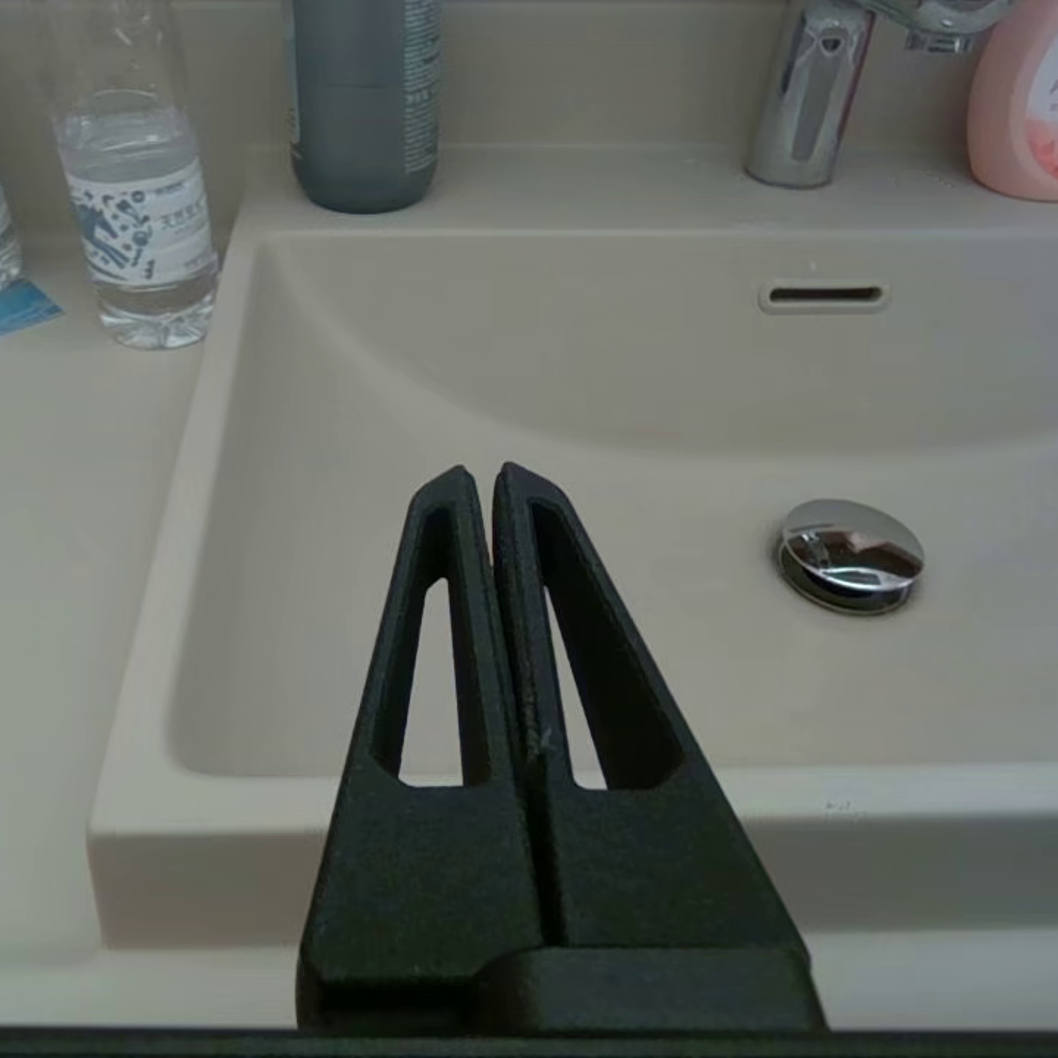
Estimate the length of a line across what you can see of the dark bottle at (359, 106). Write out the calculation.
Real span: about 6.9 cm
Edges: (291, 106), (437, 106)
Span in the image = 437 - 291 = 146 px
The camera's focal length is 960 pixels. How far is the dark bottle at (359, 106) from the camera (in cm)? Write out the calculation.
Depth = focal length * real span / span in the image = 960 * 6.9 / 146 = 45.4 cm
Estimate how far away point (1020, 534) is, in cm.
46.9
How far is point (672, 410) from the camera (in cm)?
50.7
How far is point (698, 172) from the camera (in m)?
0.516
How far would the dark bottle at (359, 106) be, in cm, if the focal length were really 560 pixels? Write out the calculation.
Depth = focal length * real span / span in the image = 560 * 6.9 / 146 = 26.5 cm
